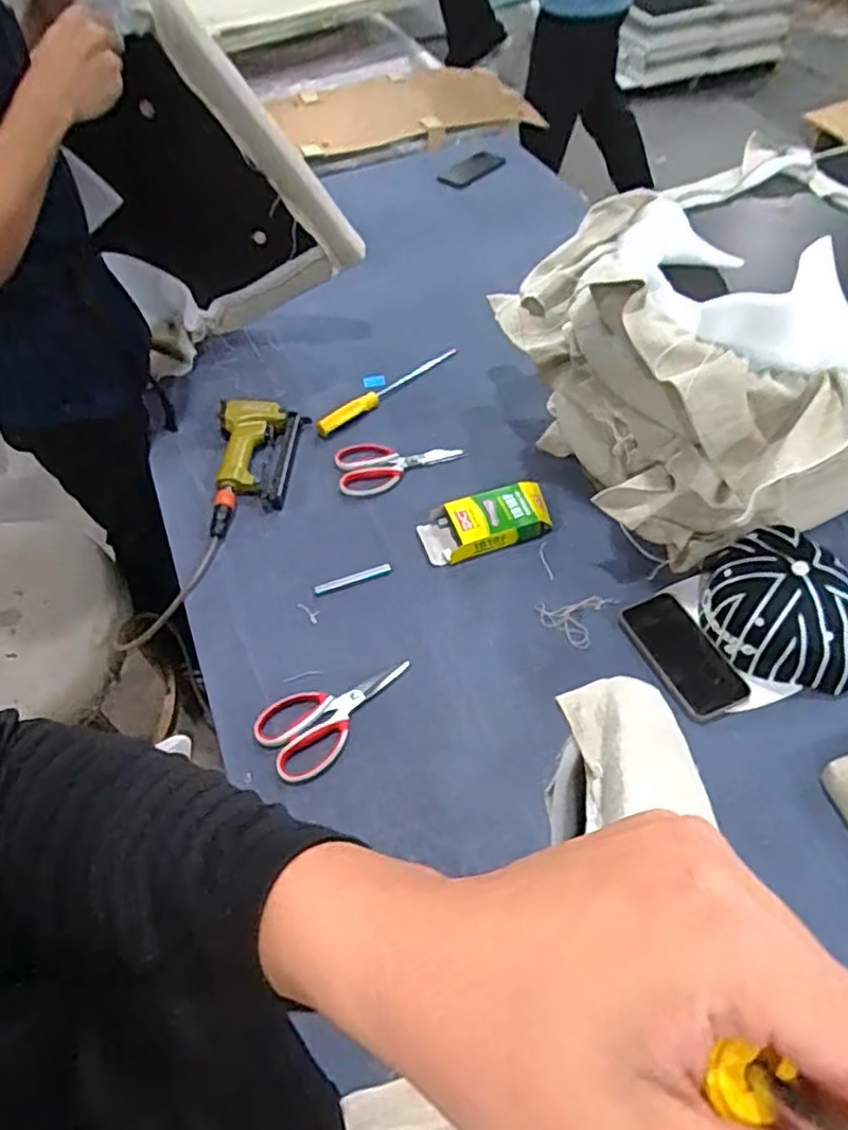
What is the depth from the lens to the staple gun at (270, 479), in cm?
103.5
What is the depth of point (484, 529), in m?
0.94
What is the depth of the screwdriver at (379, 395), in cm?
113.9
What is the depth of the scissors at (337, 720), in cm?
81.6
